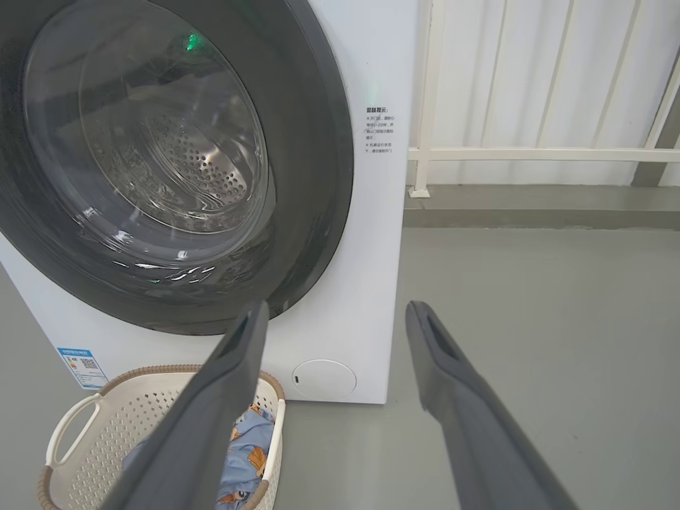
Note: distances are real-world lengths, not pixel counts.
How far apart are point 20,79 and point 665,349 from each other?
112.4 cm

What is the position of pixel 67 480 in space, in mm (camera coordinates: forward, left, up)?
(402, 336, -279)

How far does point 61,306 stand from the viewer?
0.51 metres

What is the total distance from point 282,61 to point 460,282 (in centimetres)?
75.9

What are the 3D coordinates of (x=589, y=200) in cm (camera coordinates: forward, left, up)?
(119.3, -83.7, 18.2)

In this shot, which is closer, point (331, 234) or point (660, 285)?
point (331, 234)

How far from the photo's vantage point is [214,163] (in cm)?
42.9

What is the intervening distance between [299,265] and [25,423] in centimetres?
61.8

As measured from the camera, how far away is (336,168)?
33.1 centimetres

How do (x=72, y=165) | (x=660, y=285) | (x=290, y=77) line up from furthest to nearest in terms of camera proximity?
1. (x=660, y=285)
2. (x=72, y=165)
3. (x=290, y=77)

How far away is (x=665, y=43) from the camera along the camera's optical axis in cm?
101.5

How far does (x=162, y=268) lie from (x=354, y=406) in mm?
388

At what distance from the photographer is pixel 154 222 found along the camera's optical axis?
46.9 cm

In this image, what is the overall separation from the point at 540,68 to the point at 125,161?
1.17 m

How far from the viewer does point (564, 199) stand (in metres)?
1.21

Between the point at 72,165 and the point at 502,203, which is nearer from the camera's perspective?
the point at 72,165

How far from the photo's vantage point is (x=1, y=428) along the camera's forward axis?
0.57 meters

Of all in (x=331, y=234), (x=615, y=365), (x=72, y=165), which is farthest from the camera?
(x=615, y=365)

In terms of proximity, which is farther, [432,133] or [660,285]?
[432,133]

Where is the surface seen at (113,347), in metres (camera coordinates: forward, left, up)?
(0.545, 0.366, -0.150)

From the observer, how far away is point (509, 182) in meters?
1.33

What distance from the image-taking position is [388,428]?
57.1cm

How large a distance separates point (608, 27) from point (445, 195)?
65.6 centimetres
